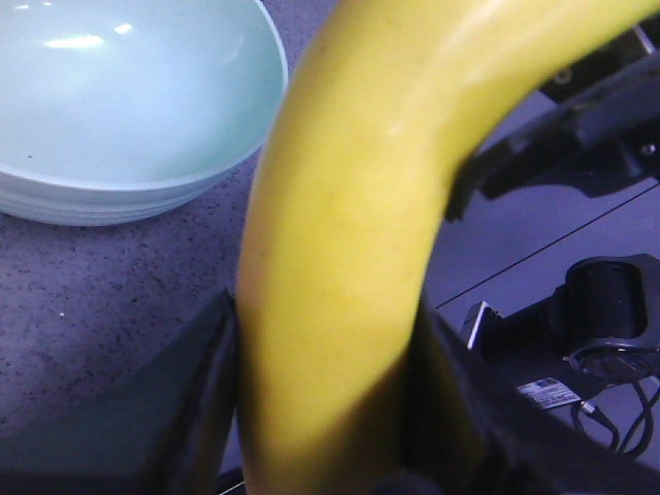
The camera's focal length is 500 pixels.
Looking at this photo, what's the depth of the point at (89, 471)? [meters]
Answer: Somewhere near 0.058 m.
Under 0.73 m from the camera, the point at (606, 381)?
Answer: Yes
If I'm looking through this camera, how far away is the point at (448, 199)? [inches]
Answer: It's about 4.1 in away.
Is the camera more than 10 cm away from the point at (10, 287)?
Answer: Yes
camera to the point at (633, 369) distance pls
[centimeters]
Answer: I'd say 39.6 cm.
